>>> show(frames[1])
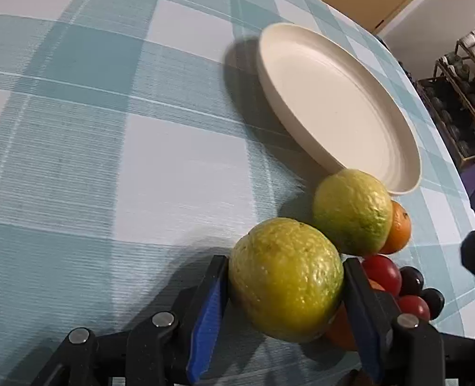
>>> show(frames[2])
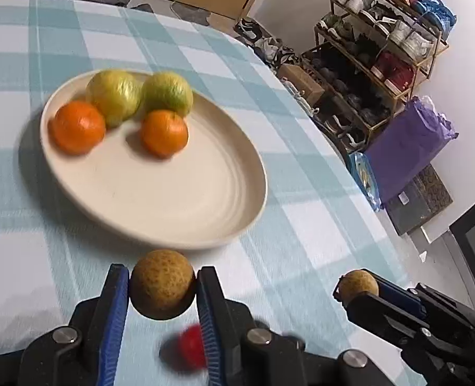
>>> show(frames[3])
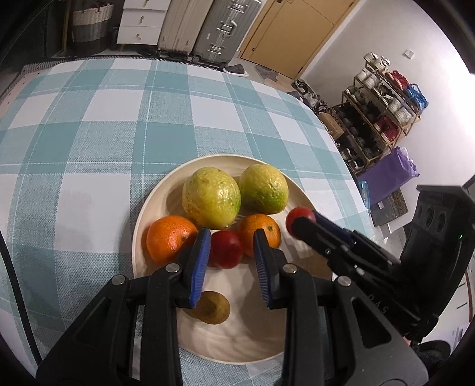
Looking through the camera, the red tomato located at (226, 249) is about 13 cm away.
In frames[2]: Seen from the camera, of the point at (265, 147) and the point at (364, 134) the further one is the point at (364, 134).
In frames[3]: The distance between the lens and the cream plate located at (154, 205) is 13 cm.
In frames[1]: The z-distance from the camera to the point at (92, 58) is 15 cm.
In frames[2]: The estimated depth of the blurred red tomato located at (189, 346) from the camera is 16 cm.
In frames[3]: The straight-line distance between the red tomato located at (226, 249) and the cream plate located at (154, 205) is 6 cm.
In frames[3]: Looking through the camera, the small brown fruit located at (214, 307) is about 10 cm away.
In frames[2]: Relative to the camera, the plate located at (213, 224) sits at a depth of 25 cm.
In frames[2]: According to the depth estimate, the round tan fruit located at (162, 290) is 11 cm from the camera.
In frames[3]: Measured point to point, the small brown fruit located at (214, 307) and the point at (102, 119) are 22 cm apart.
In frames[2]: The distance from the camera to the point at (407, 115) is 134 cm.
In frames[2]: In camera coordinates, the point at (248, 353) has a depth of 8 cm.
